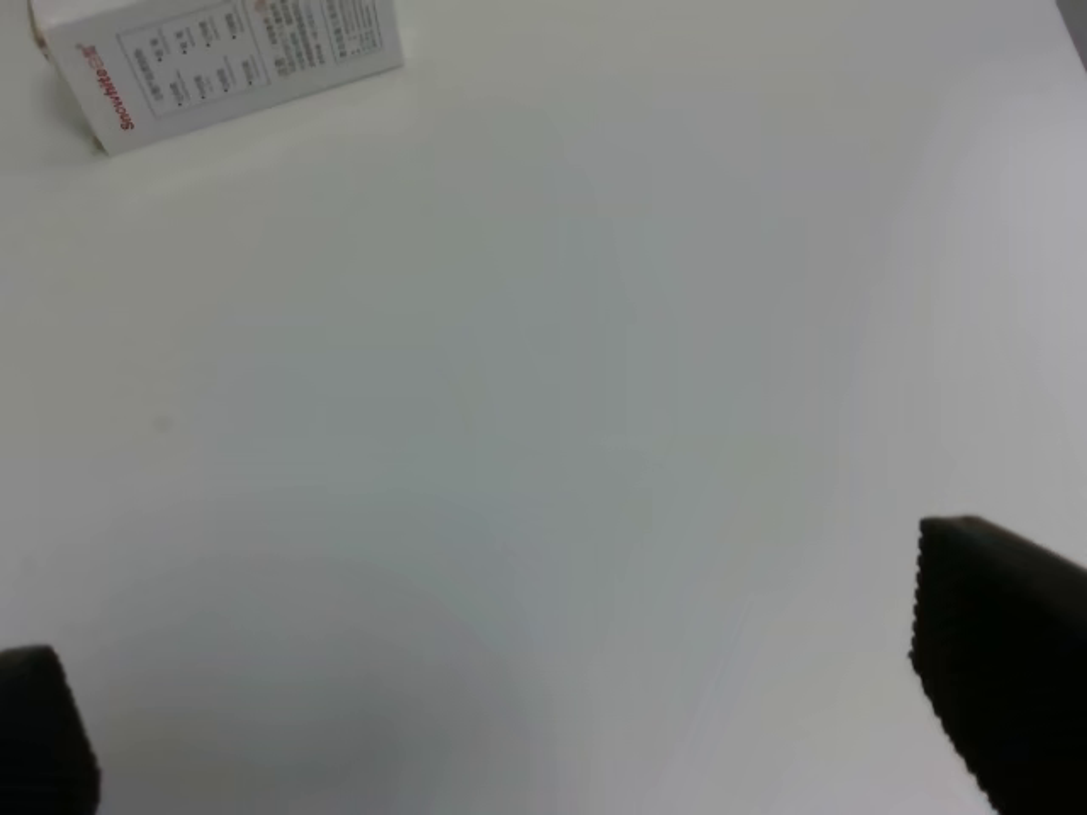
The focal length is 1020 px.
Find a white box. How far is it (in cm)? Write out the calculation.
Location: (157, 68)
Opposite edges: (63, 76), (367, 76)
Size in pixels = 367 - 63 = 304 px
True size ~ 12.7 cm
Depth = focal length * true size / size in pixels = 1020 * 12.7 / 304 = 42.6 cm
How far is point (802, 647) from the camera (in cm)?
32.0
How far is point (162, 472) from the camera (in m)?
0.368
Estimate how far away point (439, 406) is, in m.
0.374
